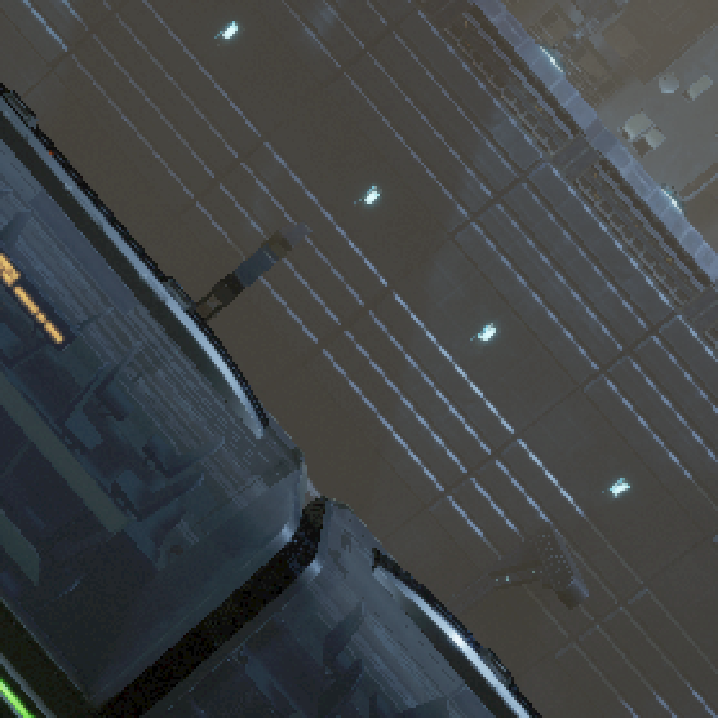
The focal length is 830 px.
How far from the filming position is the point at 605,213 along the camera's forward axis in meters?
25.2

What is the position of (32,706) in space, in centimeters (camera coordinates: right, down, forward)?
(-337, 347, 882)

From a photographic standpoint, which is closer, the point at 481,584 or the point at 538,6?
the point at 481,584

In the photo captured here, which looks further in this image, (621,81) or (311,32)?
(621,81)

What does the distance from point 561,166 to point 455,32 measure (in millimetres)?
5176

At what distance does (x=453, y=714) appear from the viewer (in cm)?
2426

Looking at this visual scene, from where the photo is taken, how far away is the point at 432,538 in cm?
2731

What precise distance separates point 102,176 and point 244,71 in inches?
220

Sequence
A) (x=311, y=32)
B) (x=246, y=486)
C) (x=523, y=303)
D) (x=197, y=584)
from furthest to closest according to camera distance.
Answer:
(x=523, y=303) > (x=311, y=32) > (x=246, y=486) > (x=197, y=584)

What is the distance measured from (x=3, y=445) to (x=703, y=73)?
34351 millimetres

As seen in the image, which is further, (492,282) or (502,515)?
(502,515)

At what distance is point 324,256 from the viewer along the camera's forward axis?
82.7 ft

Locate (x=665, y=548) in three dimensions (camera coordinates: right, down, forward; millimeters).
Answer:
(9229, 5509, 27213)

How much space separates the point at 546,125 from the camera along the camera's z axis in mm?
24570

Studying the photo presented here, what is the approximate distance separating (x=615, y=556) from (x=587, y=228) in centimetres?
1009

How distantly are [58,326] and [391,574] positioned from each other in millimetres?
4567

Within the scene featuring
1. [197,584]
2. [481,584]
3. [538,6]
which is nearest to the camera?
[197,584]

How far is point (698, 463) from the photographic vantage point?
26.4 m

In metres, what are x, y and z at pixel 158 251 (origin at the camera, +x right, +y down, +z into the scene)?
(-6.36, -3.50, 25.43)

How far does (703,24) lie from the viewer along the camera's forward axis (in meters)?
39.0

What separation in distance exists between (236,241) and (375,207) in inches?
174

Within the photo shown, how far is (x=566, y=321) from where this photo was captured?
2547 centimetres

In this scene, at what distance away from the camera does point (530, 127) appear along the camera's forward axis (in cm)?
2461
